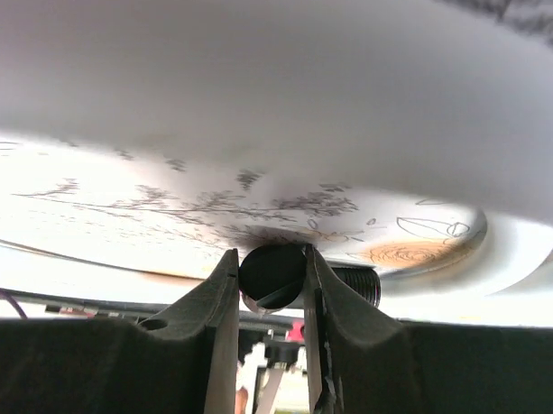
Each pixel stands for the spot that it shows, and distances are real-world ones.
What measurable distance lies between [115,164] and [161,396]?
60mm

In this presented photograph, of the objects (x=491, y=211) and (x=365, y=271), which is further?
(x=365, y=271)

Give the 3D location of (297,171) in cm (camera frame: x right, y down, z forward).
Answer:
(0.5, -0.8, 8.4)

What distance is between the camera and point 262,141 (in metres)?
0.07

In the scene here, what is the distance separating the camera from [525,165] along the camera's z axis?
70 millimetres

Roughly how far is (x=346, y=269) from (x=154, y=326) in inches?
4.25

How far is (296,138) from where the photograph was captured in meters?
0.07

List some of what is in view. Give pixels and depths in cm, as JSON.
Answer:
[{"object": "dark round fitting", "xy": [274, 277], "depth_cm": 13.9}]

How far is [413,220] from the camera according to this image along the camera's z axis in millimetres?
105

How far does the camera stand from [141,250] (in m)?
0.18

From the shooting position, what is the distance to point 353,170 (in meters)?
0.08

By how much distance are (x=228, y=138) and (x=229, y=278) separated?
0.05 m

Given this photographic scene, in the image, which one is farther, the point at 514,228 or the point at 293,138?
the point at 514,228

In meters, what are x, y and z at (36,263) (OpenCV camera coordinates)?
(-0.161, 0.038, 0.235)

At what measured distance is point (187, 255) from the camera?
0.593 feet

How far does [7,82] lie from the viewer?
2.46 inches

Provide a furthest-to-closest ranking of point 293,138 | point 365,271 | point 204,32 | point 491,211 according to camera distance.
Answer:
point 365,271 → point 491,211 → point 293,138 → point 204,32

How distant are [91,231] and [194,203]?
0.236 ft
